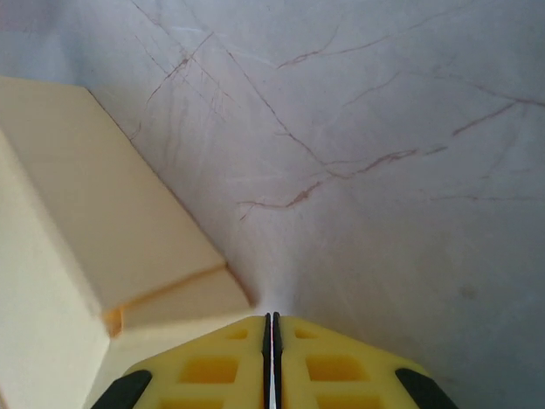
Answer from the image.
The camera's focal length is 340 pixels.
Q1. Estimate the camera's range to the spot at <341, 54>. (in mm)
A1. 69 millimetres

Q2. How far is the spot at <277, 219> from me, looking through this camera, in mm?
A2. 92 millimetres

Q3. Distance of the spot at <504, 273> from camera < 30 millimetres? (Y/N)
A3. N

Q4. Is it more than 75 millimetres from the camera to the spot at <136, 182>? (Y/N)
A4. Y

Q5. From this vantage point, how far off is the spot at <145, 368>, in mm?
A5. 63 millimetres

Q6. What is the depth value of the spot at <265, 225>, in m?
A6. 0.10 metres

